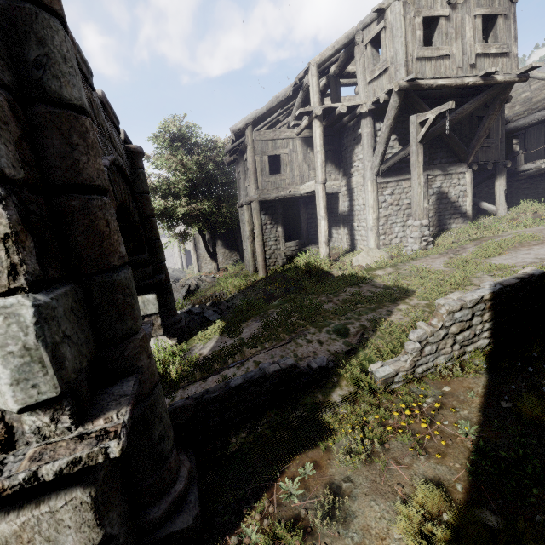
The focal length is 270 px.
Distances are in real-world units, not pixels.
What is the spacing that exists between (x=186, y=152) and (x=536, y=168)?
2222cm

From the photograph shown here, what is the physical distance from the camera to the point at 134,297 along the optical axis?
259 cm

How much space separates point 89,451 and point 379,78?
13.2 meters

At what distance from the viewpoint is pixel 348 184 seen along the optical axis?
13391 millimetres

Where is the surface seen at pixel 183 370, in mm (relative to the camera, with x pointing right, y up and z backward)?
(-1933, -2136, -5918)

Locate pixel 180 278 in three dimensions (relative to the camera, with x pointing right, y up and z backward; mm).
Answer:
(-10129, -700, -29875)

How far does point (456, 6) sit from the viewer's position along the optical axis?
30.5 feet

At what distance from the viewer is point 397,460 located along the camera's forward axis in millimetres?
2986

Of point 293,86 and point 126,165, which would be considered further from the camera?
point 293,86

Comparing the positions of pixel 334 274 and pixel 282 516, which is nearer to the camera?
pixel 282 516

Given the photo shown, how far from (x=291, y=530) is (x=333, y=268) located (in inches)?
361

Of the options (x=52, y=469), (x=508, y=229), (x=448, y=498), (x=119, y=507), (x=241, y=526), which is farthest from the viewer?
(x=508, y=229)

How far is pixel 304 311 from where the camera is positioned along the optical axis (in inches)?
274

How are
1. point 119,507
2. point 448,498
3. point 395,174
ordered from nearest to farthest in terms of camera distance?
point 119,507 → point 448,498 → point 395,174

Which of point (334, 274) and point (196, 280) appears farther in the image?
point (196, 280)

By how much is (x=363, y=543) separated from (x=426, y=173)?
1341 cm

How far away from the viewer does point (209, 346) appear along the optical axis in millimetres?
6652

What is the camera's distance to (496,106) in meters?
10.8

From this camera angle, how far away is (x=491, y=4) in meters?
9.55

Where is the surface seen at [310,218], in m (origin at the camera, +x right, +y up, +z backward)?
(2.30, 3.28, -16.52)

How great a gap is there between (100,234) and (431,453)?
3.93 meters

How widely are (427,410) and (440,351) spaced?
0.90m

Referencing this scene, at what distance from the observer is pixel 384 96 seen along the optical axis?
33.2 feet
